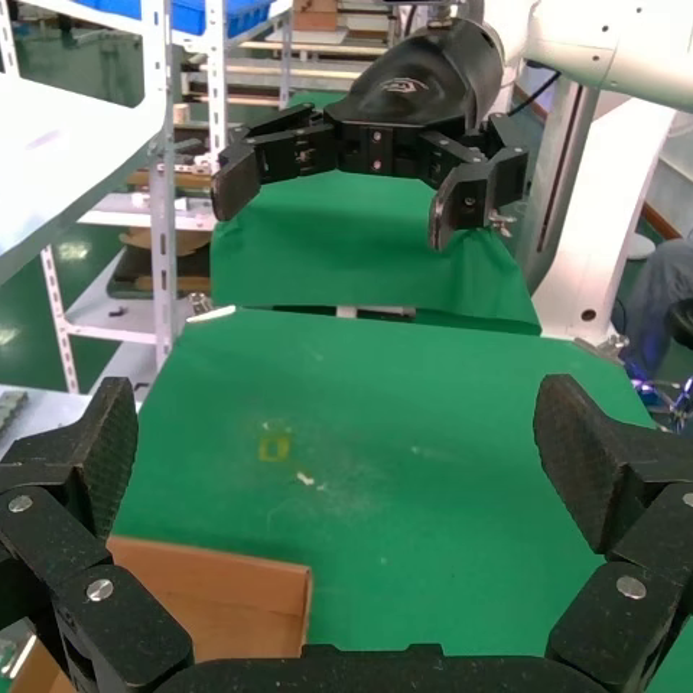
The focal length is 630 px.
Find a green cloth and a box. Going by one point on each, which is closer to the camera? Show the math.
Green cloth: pixel (325, 244), depth: about 134.8 cm
Box: pixel (236, 598), depth: about 50.0 cm
Comparison: 50.0 < 134.8
Closer to the camera: box
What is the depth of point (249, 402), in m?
0.73
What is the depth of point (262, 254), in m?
1.36
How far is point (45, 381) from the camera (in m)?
2.11
